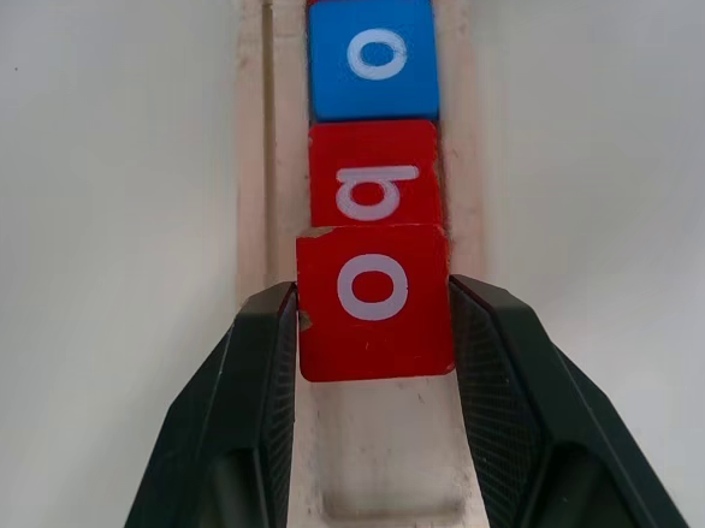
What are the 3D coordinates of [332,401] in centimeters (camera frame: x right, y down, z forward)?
(-0.5, 3.4, 11.7)

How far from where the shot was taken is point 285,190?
121 mm

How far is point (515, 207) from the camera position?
120 mm

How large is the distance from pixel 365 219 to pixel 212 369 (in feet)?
0.183

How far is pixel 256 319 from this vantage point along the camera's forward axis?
0.077m

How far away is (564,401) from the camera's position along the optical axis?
6.1cm

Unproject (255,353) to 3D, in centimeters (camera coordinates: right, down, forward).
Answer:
(-1.4, 1.3, 6.9)

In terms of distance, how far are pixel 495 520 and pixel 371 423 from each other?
0.047 meters

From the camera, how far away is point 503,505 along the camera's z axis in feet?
0.227

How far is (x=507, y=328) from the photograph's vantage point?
0.233ft

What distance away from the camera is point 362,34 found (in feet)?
0.393

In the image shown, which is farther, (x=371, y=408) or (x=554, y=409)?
(x=371, y=408)

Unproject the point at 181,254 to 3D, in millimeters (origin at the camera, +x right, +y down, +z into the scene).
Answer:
(-46, -3, 126)

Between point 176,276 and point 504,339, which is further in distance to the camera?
point 176,276

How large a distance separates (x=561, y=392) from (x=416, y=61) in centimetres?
8.9

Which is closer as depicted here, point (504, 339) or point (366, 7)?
point (504, 339)

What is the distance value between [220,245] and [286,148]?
0.102 feet

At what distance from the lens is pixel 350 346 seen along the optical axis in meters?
0.096

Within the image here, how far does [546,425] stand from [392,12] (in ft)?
0.346

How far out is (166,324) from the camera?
0.124 meters

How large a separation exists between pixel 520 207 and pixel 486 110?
27mm
